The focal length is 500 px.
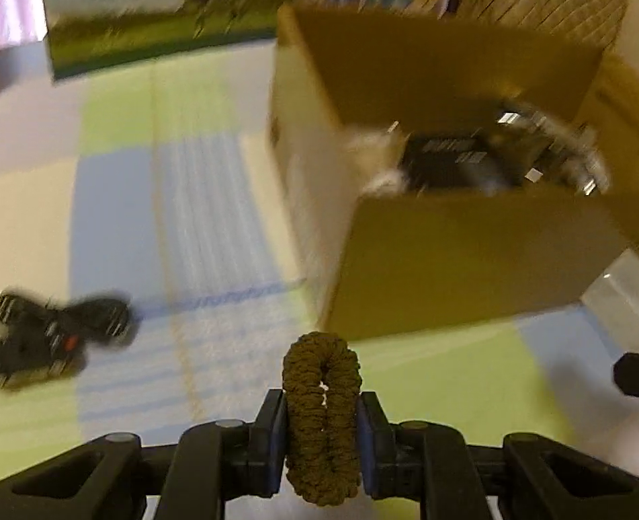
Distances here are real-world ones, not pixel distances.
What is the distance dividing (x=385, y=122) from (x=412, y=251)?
0.766 feet

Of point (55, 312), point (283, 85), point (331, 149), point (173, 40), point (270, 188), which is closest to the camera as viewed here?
point (331, 149)

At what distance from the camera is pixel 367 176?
1.276 feet

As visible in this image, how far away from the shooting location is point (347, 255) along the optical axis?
24.3 cm

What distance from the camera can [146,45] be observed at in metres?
0.50

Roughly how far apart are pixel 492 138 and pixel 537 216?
0.618 ft

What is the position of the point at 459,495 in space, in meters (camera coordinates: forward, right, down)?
(0.072, 0.023, 0.038)

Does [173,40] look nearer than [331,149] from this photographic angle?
No

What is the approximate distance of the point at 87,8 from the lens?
1.403 feet

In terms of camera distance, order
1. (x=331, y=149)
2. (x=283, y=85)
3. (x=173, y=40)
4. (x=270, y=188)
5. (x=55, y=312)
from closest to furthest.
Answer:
1. (x=331, y=149)
2. (x=55, y=312)
3. (x=283, y=85)
4. (x=270, y=188)
5. (x=173, y=40)

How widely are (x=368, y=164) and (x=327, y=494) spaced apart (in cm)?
30.3

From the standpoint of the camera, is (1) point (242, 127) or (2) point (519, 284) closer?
(2) point (519, 284)

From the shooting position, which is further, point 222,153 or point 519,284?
point 222,153

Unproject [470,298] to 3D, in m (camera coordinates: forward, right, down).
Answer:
(0.304, 0.094, 0.023)

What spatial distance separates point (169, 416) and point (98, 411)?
0.04m

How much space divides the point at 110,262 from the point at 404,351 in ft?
0.69

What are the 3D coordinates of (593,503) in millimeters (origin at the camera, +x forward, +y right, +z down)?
(63, 43, 37)

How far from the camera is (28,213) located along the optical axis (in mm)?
354

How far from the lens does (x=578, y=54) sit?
1.386 feet

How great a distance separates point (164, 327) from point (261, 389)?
7.5 centimetres

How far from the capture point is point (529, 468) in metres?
0.08

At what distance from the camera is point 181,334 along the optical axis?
30.6 centimetres

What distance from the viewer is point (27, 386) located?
0.871 ft
